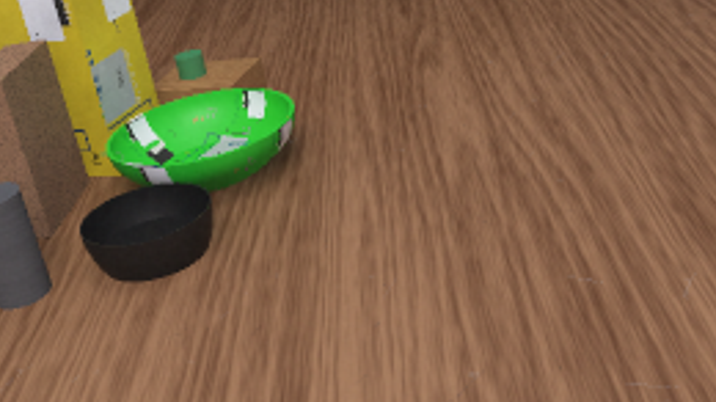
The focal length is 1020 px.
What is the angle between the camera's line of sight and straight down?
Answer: 64°
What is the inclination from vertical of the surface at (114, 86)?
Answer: 0°
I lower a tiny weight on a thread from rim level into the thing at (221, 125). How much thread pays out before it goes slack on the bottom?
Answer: 3.1 cm
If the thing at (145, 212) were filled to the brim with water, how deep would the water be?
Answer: 2.2 cm
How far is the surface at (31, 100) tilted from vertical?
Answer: 0°
